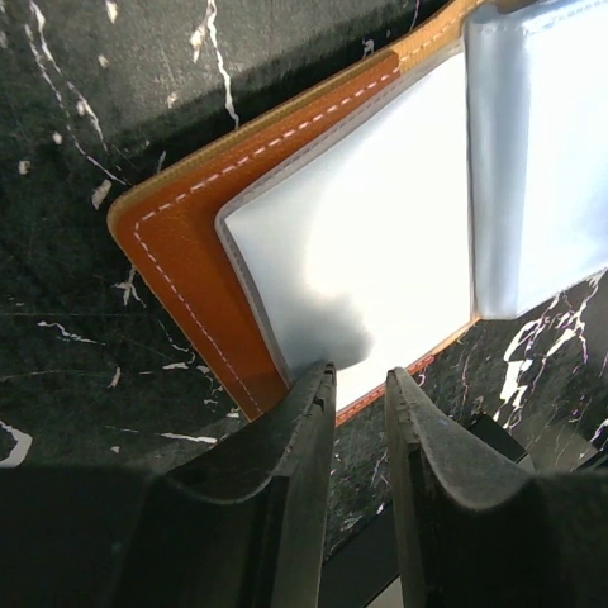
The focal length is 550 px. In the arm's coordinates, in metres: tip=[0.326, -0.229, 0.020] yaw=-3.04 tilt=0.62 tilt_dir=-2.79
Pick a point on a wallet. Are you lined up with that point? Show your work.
Wallet: pixel (470, 174)
Going straight down, the gripper lands at: (353, 370)
Error right in the picture ≈ 0.032 m
Error up in the picture ≈ 0.050 m
Picture right, in the arm's axes = (cos(yaw), sin(yaw)) = (cos(-3.04), sin(-3.04)) = (-0.995, -0.101)
Picture up, in the arm's axes = (-sin(yaw), cos(yaw)) = (0.101, -0.995)
Move = error right * picture right + error up * picture up = 0.032 * (-0.995, -0.101) + 0.050 * (0.101, -0.995) = (-0.027, -0.053) m
Goal = tip + move = (0.326, -0.229) + (-0.027, -0.053) = (0.299, -0.282) m
Length of the move = sqrt((-0.027)^2 + (-0.053)^2) = 0.059 m
Lined up (within 0.02 m)? 0.059 >= 0.02, so no
